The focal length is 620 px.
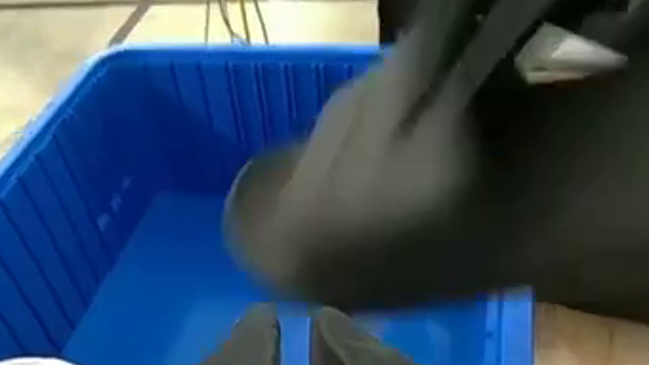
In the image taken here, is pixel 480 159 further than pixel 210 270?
No

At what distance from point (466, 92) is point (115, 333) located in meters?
0.518

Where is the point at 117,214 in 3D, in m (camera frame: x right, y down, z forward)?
(-0.232, 0.036, 0.669)

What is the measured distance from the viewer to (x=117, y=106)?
0.664 m

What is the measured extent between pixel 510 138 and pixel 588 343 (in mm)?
477

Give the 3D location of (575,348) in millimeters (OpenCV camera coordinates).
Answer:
(228, 154, 596)

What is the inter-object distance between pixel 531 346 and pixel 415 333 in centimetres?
22.7

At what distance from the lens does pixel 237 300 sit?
63.4 cm

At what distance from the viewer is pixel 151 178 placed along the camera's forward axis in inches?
29.03

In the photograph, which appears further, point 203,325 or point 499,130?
point 203,325

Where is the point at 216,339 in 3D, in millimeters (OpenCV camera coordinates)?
(-108, 156, 600)

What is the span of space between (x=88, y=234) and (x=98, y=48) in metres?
2.585

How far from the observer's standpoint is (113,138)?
2.151ft

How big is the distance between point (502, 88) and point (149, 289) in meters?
0.533

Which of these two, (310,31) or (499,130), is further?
(310,31)

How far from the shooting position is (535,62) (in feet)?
0.660

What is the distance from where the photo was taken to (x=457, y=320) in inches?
23.80

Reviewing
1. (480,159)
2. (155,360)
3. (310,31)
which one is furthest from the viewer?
(310,31)

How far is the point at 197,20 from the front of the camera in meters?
3.087

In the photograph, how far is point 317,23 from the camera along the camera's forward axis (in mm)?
3030

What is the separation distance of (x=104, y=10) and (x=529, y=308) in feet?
10.805

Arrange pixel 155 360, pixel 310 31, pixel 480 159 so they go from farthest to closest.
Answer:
pixel 310 31 > pixel 155 360 > pixel 480 159

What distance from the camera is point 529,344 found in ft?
1.240
